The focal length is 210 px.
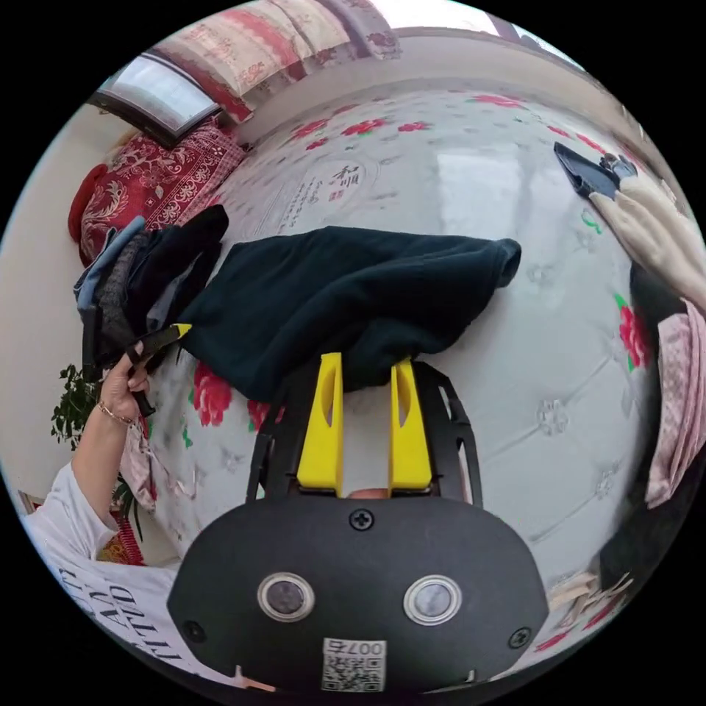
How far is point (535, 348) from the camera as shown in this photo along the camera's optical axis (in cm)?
19.7

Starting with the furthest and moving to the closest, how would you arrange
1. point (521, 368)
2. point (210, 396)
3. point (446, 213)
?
point (210, 396) > point (446, 213) > point (521, 368)

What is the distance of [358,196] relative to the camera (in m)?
0.38

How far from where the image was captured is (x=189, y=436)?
0.41m

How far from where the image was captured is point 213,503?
0.32 meters

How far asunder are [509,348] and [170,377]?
846 mm

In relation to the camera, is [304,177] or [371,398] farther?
[304,177]

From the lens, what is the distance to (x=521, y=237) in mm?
226

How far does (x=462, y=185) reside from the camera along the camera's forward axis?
0.28m

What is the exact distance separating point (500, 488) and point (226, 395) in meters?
0.48

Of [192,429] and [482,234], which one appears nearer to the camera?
[482,234]

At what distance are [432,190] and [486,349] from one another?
1.082 ft

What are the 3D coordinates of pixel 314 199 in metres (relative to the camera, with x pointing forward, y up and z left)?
(0.436, 0.409, 0.095)

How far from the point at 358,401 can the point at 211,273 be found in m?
0.65

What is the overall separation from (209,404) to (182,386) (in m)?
0.18

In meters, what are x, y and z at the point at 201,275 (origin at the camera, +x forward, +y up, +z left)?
(0.527, 0.265, 0.481)

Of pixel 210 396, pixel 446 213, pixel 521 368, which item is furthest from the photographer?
pixel 210 396

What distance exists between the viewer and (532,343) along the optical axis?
200 mm

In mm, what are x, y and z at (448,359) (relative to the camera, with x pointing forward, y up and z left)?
(241, -1, -122)

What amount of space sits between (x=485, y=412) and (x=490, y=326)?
10.9 centimetres

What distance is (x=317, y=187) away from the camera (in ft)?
1.48

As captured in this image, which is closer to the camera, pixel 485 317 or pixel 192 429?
pixel 485 317

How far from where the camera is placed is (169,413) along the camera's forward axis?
1.585 feet
